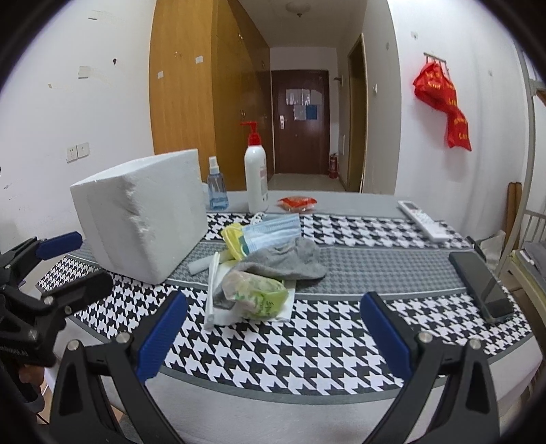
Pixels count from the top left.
* **the surface at 143,77 observed depth:** 107.3 centimetres
* **the surface at 320,409 observed depth:** 12.0 centimetres
* **the surface at 240,396 observed depth:** 13.5 centimetres
